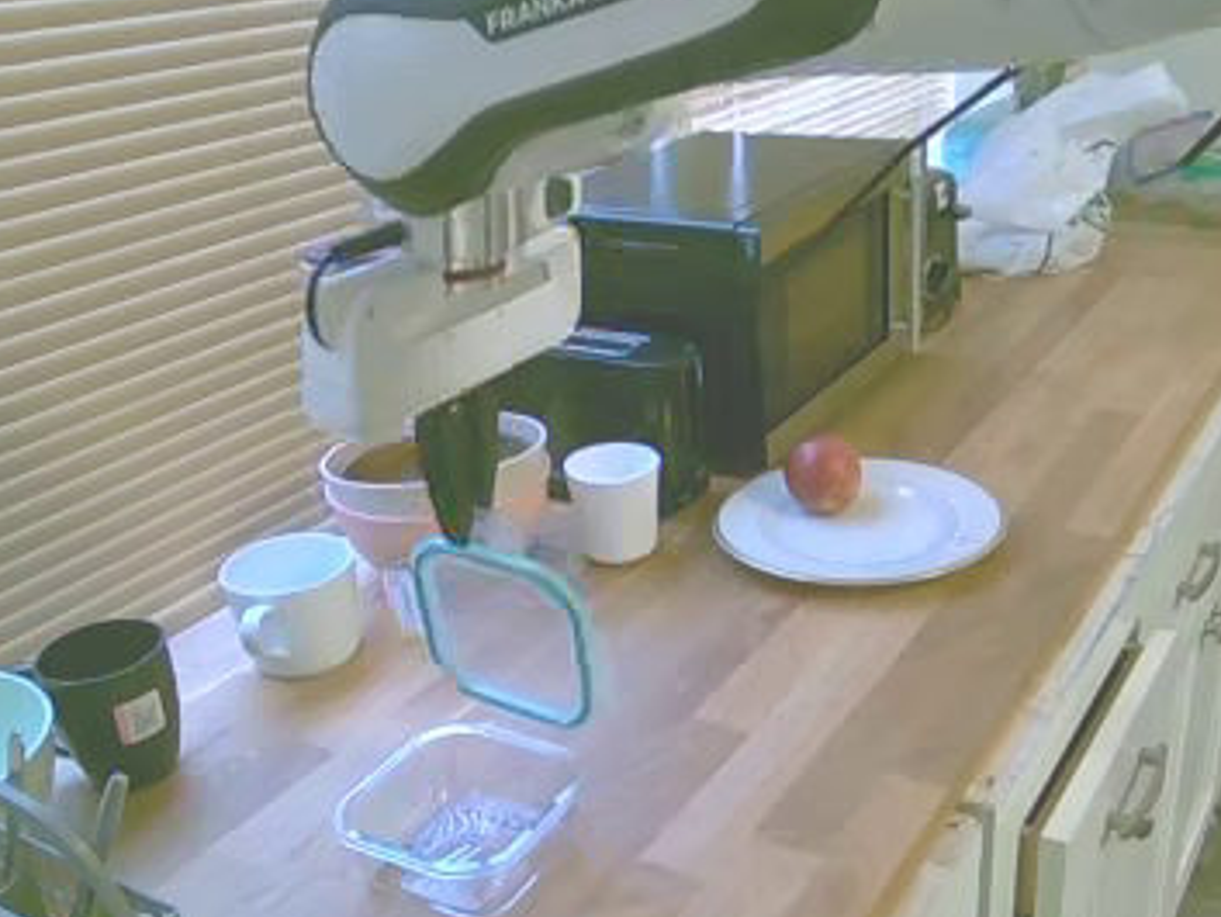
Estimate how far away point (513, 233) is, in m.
0.704
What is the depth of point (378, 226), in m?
0.690
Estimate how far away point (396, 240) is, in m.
0.687
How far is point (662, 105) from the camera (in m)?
0.626
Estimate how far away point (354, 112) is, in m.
0.544
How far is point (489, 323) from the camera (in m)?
0.748
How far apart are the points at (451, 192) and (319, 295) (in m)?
0.128
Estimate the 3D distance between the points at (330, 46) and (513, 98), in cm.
8.6
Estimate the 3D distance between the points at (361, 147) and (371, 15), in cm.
5.0
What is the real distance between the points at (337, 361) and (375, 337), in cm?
2.2
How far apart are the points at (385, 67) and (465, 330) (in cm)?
21.3
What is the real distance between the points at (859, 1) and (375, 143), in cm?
20.4
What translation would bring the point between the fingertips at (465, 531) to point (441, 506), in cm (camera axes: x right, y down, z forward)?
-1.2, -1.4, -1.4
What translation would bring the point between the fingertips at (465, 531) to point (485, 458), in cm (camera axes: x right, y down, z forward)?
1.5, -4.2, -2.0
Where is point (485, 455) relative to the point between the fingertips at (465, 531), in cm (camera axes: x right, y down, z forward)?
1.5, -4.3, -2.1
